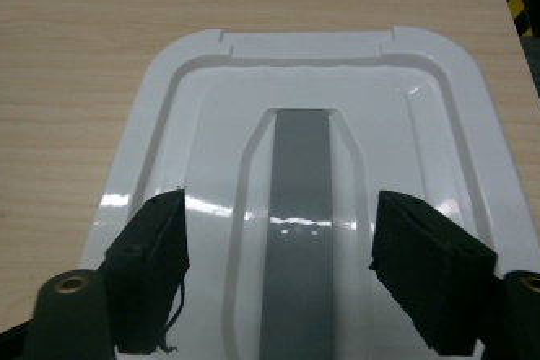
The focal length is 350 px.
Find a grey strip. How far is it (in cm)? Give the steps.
Location: (298, 241)
Edges: (267, 248), (332, 248)
Size in pixels = 332 - 267 = 65 px
Physical size ≈ 2.6 cm
Depth = focal length · physical size / size in pixels = 350 · 2.6 / 65 = 14.0 cm
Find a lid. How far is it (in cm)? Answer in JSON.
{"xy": [426, 119], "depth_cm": 16.8}
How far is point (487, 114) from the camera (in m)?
0.158
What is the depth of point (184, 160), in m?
0.170
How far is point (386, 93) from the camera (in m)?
0.177
